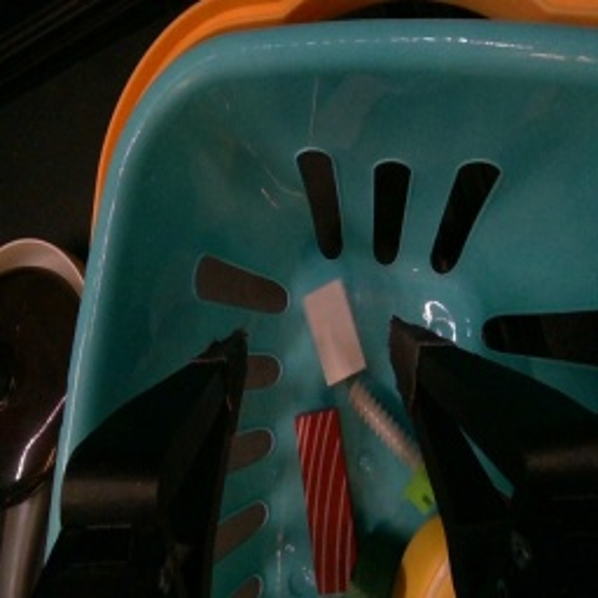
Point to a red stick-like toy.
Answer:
[325, 491]

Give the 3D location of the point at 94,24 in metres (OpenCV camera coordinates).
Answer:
(-0.142, -0.141, 0.250)

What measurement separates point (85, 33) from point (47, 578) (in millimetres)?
276

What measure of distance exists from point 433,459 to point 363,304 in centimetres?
9.6

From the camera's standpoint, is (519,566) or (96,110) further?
(96,110)

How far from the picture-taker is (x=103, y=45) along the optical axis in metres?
0.25

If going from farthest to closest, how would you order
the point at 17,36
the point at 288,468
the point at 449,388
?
the point at 17,36 > the point at 288,468 > the point at 449,388

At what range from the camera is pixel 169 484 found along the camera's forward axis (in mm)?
75

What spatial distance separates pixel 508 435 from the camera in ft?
0.25

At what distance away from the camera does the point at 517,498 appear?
7.4 centimetres

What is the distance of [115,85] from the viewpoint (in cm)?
24.4

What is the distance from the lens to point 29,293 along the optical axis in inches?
8.98

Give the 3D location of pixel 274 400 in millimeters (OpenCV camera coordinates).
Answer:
(-15, 44, 208)

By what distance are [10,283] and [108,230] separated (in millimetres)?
166

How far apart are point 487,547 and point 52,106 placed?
0.31m

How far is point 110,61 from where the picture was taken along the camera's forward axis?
24.6cm

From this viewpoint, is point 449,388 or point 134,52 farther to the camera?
point 134,52

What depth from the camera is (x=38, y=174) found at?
10.00 inches
